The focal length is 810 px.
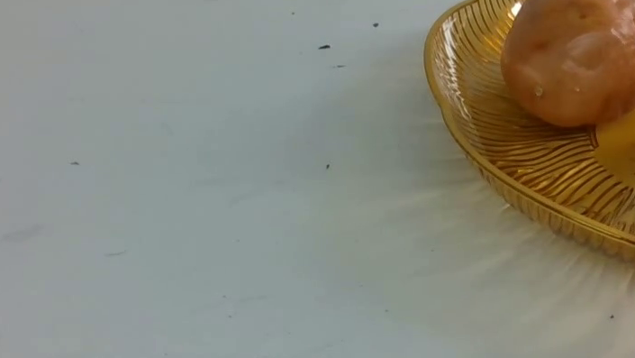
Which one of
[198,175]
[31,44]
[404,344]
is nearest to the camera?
[404,344]

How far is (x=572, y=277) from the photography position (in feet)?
0.987

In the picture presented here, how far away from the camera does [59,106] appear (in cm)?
37.8

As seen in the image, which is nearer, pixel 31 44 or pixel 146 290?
pixel 146 290

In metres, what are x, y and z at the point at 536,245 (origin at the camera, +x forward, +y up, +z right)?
(0.312, -0.026, 0.083)

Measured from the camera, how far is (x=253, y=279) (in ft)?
0.973

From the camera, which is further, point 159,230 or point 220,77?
point 220,77

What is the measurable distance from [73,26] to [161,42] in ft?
0.170

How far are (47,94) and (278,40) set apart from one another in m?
0.120

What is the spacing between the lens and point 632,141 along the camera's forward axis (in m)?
0.353

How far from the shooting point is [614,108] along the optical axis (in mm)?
330

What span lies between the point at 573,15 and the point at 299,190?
4.89 inches

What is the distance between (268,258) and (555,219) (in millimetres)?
104

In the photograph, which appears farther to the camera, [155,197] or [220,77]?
[220,77]

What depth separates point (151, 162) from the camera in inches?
13.70

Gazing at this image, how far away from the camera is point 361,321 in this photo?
11.13 inches

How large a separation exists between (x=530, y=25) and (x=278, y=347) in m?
0.160

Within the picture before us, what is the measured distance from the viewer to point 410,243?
0.313m

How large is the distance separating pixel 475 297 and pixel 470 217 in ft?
0.133

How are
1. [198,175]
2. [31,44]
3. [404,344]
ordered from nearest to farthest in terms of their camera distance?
[404,344], [198,175], [31,44]

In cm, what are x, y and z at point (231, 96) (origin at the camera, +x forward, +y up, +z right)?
(38.6, 3.9, -4.1)

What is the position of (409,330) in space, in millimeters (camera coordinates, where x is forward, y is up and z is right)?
(281, -53, 32)

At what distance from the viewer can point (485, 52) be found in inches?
14.77
